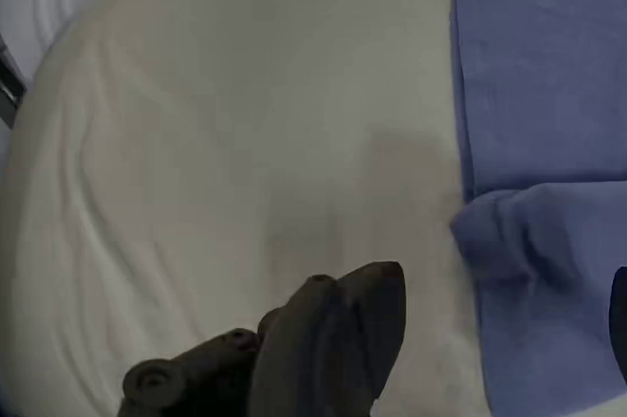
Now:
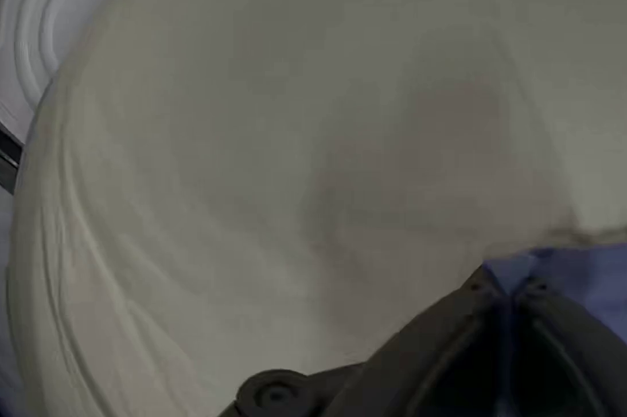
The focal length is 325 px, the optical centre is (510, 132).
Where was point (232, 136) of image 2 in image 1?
[323, 9]
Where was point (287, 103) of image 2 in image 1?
out of view
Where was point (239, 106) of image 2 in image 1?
out of view
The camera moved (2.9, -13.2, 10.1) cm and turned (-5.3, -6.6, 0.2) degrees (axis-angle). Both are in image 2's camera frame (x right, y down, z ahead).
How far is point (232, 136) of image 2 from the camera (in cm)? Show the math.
Same point in image 1: (323, 9)
Lens distortion: too large to triangulate
Depth ≈ 14.6 cm
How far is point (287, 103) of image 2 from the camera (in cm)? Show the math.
Same point in image 1: out of view, so can't triangulate
Depth ≈ 16.1 cm
